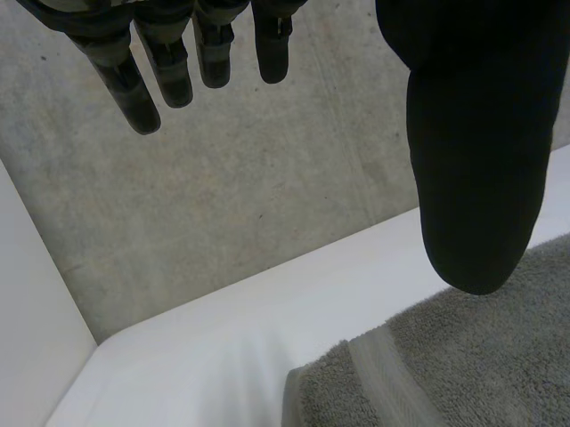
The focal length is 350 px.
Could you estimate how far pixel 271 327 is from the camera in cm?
46.0

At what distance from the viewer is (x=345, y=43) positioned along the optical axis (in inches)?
25.24

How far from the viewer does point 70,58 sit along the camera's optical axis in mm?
558

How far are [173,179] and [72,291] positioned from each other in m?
0.262

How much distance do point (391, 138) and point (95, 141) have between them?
536mm

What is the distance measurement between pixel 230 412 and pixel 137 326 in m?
0.348

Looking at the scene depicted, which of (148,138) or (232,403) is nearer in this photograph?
(232,403)

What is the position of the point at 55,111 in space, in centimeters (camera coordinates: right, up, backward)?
(-37.5, 17.1, -56.4)

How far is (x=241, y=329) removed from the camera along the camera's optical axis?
481mm

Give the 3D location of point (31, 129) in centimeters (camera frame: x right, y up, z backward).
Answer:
(-41.2, 14.1, -56.1)

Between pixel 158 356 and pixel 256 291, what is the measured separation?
0.177 m

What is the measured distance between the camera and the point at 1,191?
524 mm

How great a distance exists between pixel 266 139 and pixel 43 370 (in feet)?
1.581

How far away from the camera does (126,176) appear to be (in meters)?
0.599

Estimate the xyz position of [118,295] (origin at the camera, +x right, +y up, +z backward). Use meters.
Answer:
(-0.299, -0.142, -0.623)

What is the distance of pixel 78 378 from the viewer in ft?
1.655

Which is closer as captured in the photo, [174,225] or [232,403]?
[232,403]

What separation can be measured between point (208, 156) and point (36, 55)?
306 mm

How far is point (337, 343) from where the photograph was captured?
38.0 centimetres

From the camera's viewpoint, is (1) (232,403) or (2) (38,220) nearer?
(1) (232,403)

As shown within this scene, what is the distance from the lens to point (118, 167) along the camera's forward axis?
59.5 centimetres
